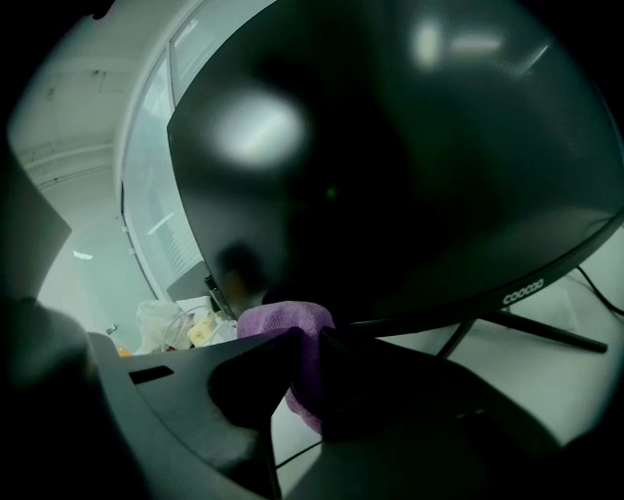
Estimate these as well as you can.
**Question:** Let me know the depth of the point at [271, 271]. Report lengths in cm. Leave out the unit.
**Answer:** 12.7

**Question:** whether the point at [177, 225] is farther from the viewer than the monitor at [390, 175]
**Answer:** Yes

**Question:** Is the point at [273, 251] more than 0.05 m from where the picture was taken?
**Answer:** Yes

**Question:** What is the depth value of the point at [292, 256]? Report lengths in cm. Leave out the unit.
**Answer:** 11.3

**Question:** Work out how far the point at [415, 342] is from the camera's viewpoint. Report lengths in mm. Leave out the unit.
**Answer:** 166

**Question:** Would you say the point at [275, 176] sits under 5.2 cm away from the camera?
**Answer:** No

